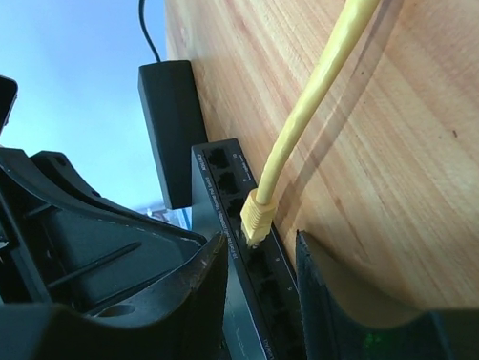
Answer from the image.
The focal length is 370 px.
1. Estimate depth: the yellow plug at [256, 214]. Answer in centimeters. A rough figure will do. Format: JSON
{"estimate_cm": 14}
